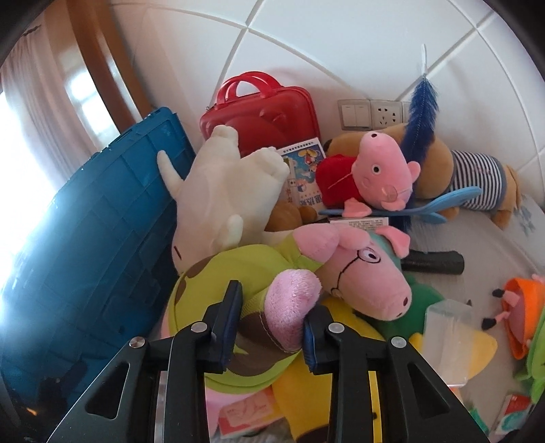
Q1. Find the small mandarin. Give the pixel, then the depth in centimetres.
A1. I can't find the small mandarin in this picture.

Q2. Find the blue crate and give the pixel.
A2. 102,222

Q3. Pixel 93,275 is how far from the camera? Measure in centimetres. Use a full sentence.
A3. Along the camera's viewing axis, pixel 93,275 is 21 centimetres out.

